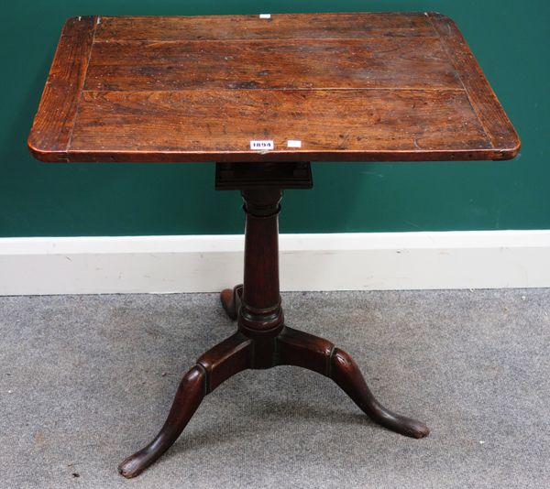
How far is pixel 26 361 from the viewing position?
190cm

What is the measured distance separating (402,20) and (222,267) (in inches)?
31.9

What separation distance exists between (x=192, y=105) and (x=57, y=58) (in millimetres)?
301

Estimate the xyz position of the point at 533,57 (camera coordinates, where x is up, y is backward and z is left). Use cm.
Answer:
(43, -182, -60)

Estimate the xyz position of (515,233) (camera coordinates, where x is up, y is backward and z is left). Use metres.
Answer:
(0.03, -2.06, -0.63)

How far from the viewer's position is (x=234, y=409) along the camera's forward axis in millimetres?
1790

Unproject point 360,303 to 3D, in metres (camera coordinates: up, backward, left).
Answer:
(-0.16, -2.10, -0.23)

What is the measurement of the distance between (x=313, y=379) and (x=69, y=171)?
2.54 feet

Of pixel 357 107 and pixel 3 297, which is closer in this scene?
pixel 357 107

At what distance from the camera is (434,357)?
1938 mm

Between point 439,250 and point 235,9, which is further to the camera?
point 439,250

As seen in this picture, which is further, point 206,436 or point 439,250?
point 439,250

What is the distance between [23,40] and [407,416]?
1.20 m

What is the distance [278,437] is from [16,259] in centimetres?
83

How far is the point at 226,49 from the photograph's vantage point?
4.77 ft

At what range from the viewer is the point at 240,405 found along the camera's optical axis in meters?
1.80

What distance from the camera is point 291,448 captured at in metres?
1.70

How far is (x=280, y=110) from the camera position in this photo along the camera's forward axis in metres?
1.29

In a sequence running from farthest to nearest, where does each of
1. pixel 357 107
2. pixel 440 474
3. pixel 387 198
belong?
1. pixel 387 198
2. pixel 440 474
3. pixel 357 107

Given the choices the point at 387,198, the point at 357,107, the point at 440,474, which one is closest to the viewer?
the point at 357,107

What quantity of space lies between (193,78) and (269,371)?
80 centimetres

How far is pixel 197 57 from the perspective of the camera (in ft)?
4.68

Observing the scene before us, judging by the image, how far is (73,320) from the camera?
6.61ft
